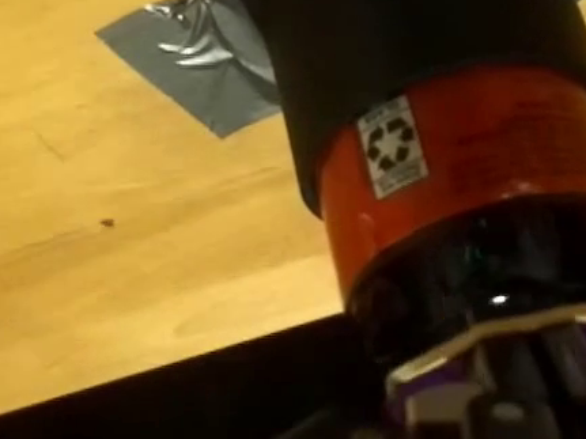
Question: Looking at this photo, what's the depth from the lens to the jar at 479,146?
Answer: About 20.1 centimeters.

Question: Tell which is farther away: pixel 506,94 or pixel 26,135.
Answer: Pixel 26,135.

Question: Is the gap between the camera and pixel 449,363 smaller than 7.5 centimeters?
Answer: No.

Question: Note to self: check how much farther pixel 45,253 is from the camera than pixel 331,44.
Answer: About 16.1 centimeters.

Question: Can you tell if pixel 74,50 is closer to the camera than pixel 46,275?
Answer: Yes.

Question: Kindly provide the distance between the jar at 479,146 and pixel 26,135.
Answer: About 16.8 centimeters.

